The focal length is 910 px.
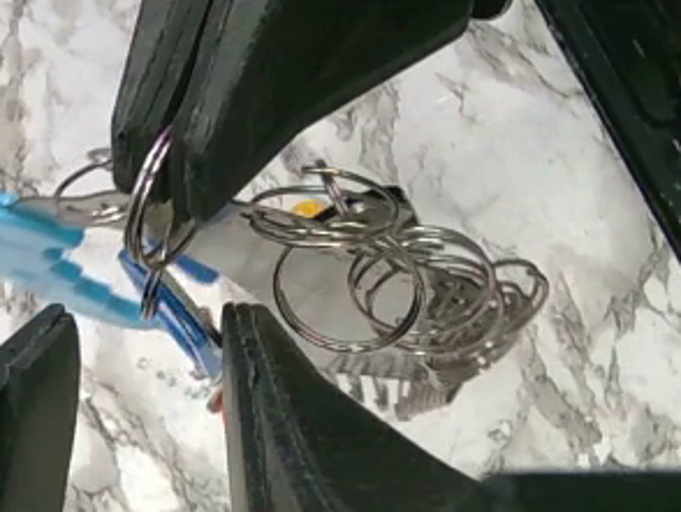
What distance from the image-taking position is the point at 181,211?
0.123m

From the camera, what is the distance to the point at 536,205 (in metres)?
0.494

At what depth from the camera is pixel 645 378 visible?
467 millimetres

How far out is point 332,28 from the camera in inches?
5.76

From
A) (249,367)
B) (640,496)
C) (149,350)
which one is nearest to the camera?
(640,496)

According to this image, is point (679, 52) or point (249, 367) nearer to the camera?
point (249, 367)

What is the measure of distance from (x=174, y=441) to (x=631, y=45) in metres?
0.320

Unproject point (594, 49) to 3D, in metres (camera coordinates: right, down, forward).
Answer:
(0.135, -0.112, 0.513)

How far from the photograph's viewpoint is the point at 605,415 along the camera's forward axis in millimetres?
464

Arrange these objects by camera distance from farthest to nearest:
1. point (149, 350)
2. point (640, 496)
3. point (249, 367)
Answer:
point (149, 350)
point (249, 367)
point (640, 496)

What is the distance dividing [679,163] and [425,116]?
0.130m

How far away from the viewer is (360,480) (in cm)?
7.9

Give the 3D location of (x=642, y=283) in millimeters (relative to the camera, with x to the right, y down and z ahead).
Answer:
(147, 13, 480)

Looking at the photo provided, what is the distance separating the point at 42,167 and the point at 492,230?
0.257 meters

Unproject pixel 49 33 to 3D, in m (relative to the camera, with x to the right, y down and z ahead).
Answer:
(-0.180, -0.139, 0.541)

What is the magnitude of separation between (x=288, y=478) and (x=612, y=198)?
1.440 feet

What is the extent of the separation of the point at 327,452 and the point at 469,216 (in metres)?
0.416

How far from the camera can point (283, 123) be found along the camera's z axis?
5.29 inches

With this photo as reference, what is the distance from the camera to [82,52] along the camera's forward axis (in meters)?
0.535

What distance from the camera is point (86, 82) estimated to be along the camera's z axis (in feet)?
1.738

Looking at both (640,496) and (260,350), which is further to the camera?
(260,350)

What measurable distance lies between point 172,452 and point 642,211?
10.63 inches

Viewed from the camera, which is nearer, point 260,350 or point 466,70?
point 260,350
